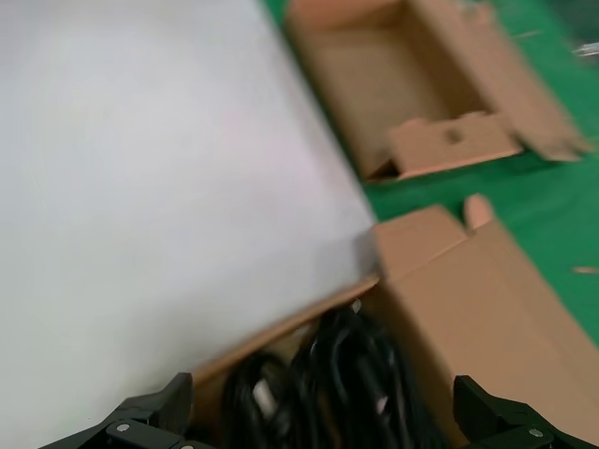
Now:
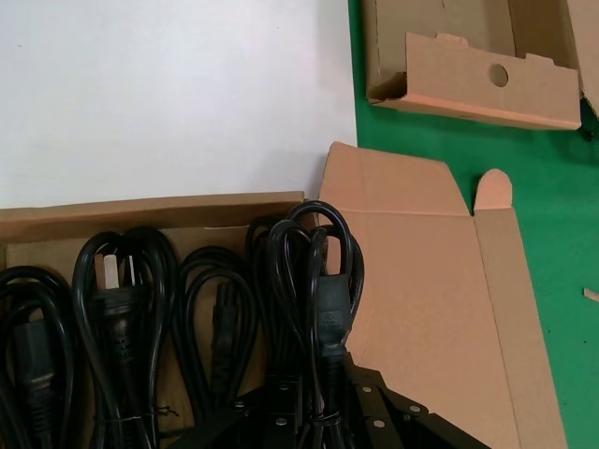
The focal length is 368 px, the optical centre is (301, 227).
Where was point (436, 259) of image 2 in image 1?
[469, 283]
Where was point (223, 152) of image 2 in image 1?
[284, 261]
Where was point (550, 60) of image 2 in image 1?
[483, 112]
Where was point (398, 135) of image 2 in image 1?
[396, 199]
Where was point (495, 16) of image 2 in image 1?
[419, 88]
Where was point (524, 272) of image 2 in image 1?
[527, 268]
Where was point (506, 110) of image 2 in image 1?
[469, 158]
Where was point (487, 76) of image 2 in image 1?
[446, 139]
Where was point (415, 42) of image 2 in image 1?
[392, 134]
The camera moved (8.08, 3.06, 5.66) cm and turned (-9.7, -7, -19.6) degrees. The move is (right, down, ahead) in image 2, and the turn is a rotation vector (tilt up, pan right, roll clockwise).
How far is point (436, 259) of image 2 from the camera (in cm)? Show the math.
In image 1: (469, 283)
Lens distortion: small
With the camera's turn undone = (469, 283) rotated by (9.7, 7, 19.6) degrees = (501, 286)
Parallax in x = 501 − 436 = 65 px
Pixels from centre = 501 − 301 = 200 px
Depth = (focal length × move right − pixels from centre × move ahead) / parallax = (368 × 8.08 − 200 × 5.66) / 65 = (2973.44 − 1132) / 65 = 1841.44 / 65 = 28.3 cm
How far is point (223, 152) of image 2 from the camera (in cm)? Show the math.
In image 1: (284, 261)
Lens distortion: small
With the camera's turn undone = (284, 261) rotated by (9.7, 7, 19.6) degrees = (328, 200)
Parallax in x = 328 − 223 = 105 px
Pixels from centre = 328 − 301 = 27 px
Depth = (focal length × move right − pixels from centre × move ahead) / parallax = (368 × 8.08 − 27 × 5.66) / 105 = (2973.44 − 152.82) / 105 = 2820.62 / 105 = 26.9 cm
